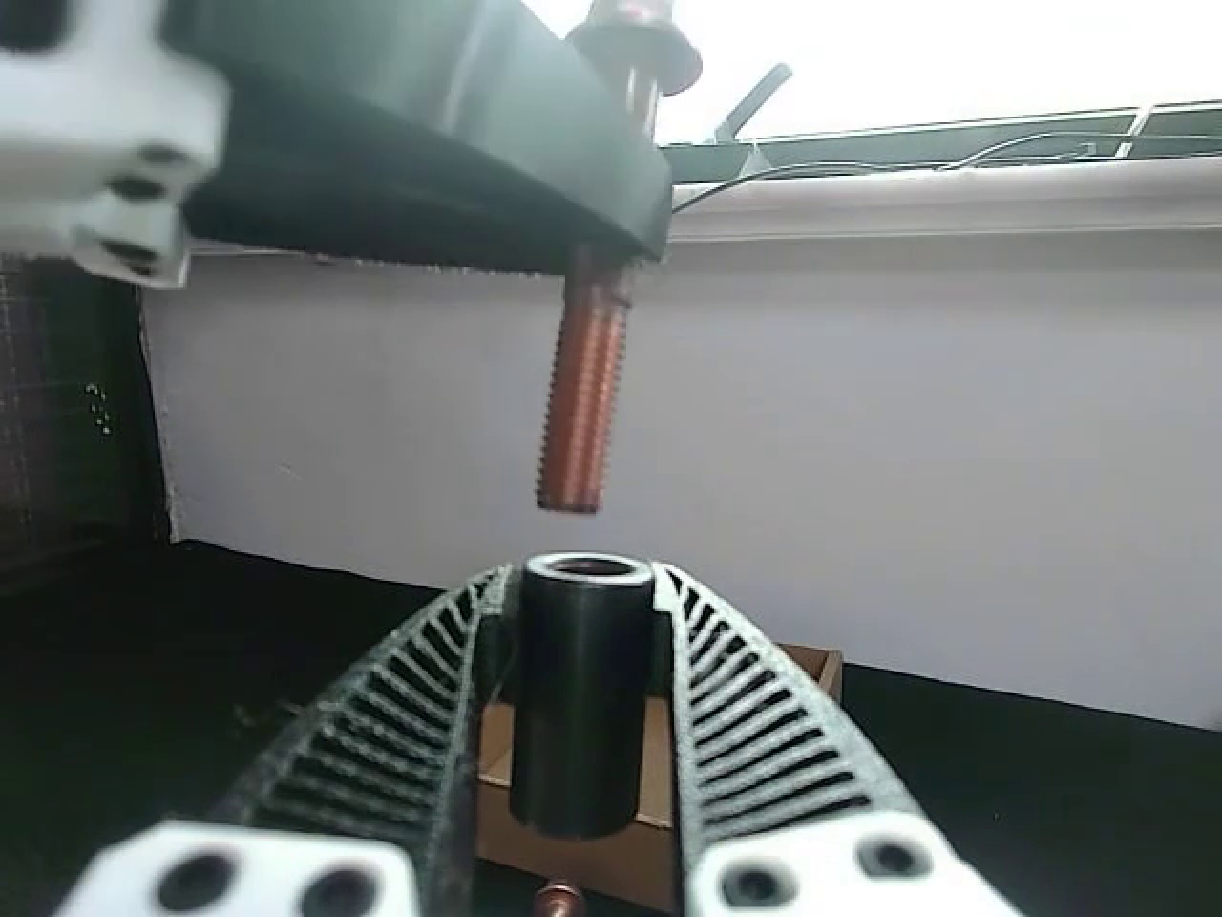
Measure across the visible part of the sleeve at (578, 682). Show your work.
True size ≈ 4.0 cm
Opposite edges: (559, 838), (594, 553)
Size in pixels = √((594 − 559)² + (838 − 553)²) = 287 px
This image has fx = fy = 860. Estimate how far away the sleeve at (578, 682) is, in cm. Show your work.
Depth = focal length × true size ÷ size in pixels = 860 × 4.0 ÷ 287 = 12.0 cm
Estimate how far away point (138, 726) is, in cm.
47.6
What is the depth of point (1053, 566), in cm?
45.7
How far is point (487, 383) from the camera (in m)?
0.600
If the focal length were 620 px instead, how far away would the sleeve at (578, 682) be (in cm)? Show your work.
Depth = focal length × true size ÷ size in pixels = 620 × 4.0 ÷ 287 = 8.6 cm
